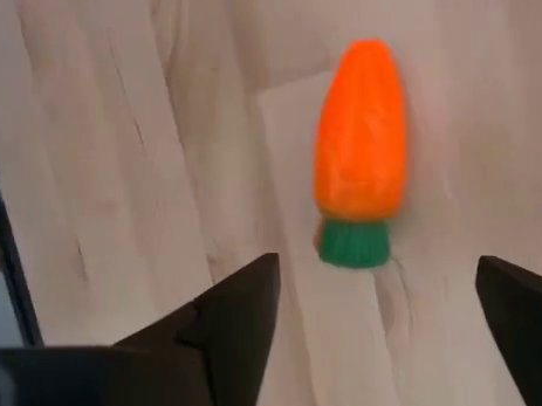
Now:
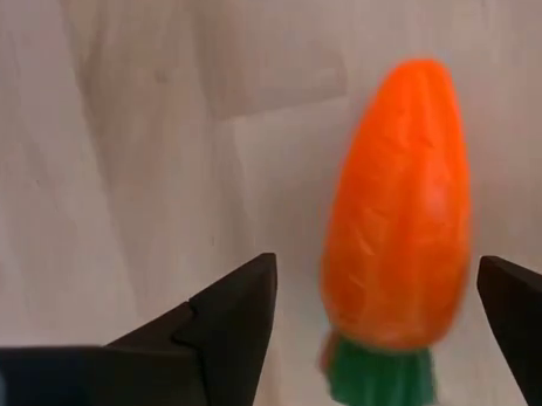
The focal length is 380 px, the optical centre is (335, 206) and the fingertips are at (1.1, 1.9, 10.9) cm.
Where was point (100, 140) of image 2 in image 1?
[179, 117]
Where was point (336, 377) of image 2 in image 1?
[322, 247]
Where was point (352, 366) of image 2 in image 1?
[333, 236]
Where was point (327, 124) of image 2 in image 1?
[319, 91]
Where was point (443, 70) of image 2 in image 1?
[383, 47]
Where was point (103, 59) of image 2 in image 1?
[179, 59]
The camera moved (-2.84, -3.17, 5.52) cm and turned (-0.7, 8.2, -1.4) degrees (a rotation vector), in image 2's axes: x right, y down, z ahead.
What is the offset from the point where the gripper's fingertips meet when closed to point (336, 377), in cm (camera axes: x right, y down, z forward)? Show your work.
Same point in image 1: (322, 247)
Lens distortion: small
Without the rotation = (322, 247) rotated by (0.7, -8.2, 1.4) degrees = (266, 242)
Disparity in y = 242 - 377 = -135 px
Pixels from centre = 242 - 206 = 36 px
Depth = (focal length * move down - pixels from centre * move ahead) / disparity = (380 * (-3.17) - 36 * 5.52) / (-135) = (-1204.6 - 198.72) / (-135) = -1403.32 / (-135) = 10.4 cm
Right of the camera = (x - centre x) * depth / focal length = (336 - 335) * 10.4 / 380 = 0.0 cm
Down from the camera = (y - centre y) * depth / focal length = (377 - 206) * 10.4 / 380 = 4.7 cm
From the fingertips = (right, down, depth) - fingertips = (0.0, 4.7, 10.4) - (1.1, 1.9, 10.9) = (-1.1, 2.8, -0.5) cm
Between the fingers? no
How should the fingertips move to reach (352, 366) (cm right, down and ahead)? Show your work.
Same point in image 1: (333, 236)
Lens distortion: small
Without the rotation = (333, 236) rotated by (0.7, -8.2, 1.4) degrees = (278, 231)
Disparity in y = 231 - 366 = -135 px
Pixels from centre = 231 - 206 = 25 px
Depth = (focal length * move down - pixels from centre * move ahead) / disparity = (380 * (-3.17) - 25 * 5.52) / (-135) = (-1204.6 - 138) / (-135) = -1342.6 / (-135) = 9.9 cm
Right of the camera = (x - centre x) * depth / focal length = (352 - 335) * 9.9 / 380 = 0.4 cm
Down from the camera = (y - centre y) * depth / focal length = (366 - 206) * 9.9 / 380 = 4.2 cm
From the fingertips = (right, down, depth) - fingertips = (0.4, 4.2, 9.9) - (1.1, 1.9, 10.9) = (-0.7, 2.3, -1.0) cm
Between the fingers? no
